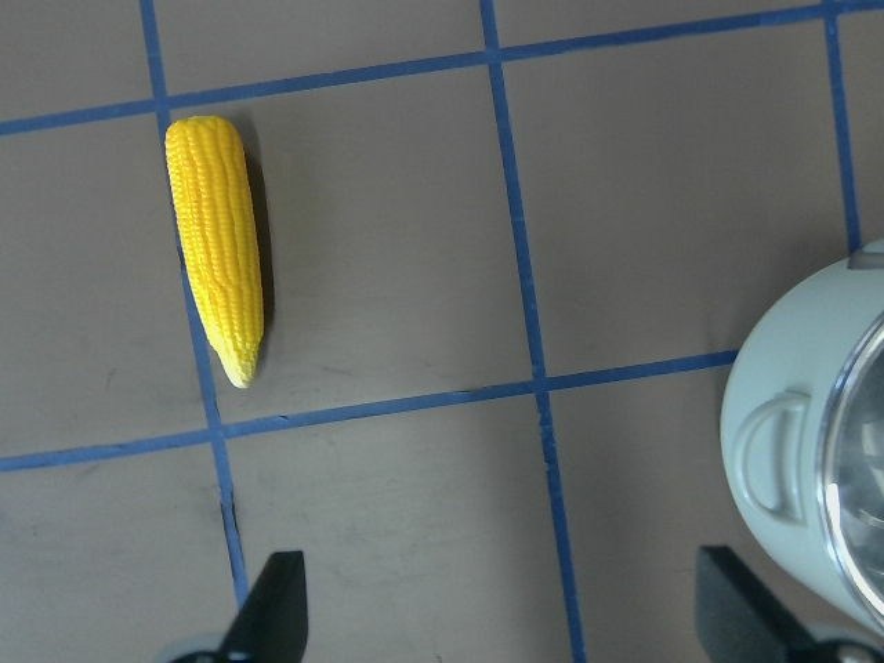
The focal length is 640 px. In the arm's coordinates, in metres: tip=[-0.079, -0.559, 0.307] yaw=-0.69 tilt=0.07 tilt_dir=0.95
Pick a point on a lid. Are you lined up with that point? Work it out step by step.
Lid: pixel (861, 468)
Where the gripper would land: (465, 395)
Gap right in the image ≈ 0.221 m
Gap up in the image ≈ -0.030 m
Image right, in the arm's axes = (cos(yaw), sin(yaw)) = (cos(-0.69), sin(-0.69)) = (0.771, -0.637)
Image up, in the arm's axes = (-sin(yaw), cos(yaw)) = (0.637, 0.771)
Move = gap right × image right + gap up × image up = 0.221 × (0.771, -0.637) + (-0.030) × (0.637, 0.771) = (0.151, -0.164) m
Target = tip + move = (-0.079, -0.559) + (0.151, -0.164) = (0.072, -0.723) m
Length of the move = √(0.151² + (-0.164)²) = 0.223 m
Lined up (within 0.02 m)? 0.223 ≥ 0.02, so no
